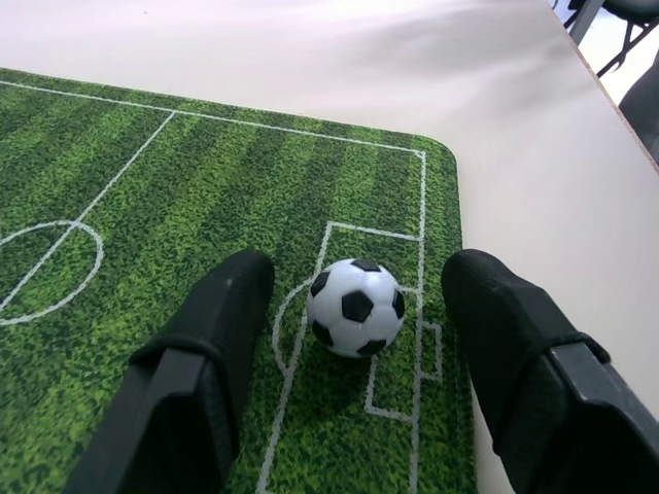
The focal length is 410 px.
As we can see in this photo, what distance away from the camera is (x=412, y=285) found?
0.389 feet

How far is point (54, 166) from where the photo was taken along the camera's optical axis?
0.146 m

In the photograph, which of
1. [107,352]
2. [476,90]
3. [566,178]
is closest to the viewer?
[107,352]

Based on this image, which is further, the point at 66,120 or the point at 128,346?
the point at 66,120

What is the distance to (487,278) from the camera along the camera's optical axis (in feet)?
0.293

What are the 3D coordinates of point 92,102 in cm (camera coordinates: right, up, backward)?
(-10.5, 6.5, -17.8)

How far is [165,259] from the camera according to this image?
11.8 centimetres

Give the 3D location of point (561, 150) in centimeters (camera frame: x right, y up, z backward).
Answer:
(10.3, 4.4, -17.9)

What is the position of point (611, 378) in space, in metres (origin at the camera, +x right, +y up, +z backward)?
(0.043, -0.020, -0.061)

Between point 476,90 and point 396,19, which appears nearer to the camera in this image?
point 476,90

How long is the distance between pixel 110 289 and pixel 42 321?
0.017m

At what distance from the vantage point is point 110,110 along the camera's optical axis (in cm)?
17.4

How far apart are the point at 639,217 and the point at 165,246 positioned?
0.168 m

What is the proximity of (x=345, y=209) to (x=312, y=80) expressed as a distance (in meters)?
0.106

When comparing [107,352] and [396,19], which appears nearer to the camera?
[107,352]

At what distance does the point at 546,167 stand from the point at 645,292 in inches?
2.59

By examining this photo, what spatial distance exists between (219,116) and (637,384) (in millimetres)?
172

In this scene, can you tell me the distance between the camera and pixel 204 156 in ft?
0.508

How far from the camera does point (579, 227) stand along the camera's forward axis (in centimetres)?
14.4

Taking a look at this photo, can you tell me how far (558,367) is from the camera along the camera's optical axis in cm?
6.2

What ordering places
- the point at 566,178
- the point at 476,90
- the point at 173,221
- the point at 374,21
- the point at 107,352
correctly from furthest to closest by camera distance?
the point at 374,21, the point at 476,90, the point at 566,178, the point at 173,221, the point at 107,352

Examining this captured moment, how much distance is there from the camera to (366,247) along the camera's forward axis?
12.9 centimetres

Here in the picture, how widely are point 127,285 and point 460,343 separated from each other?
9.0cm
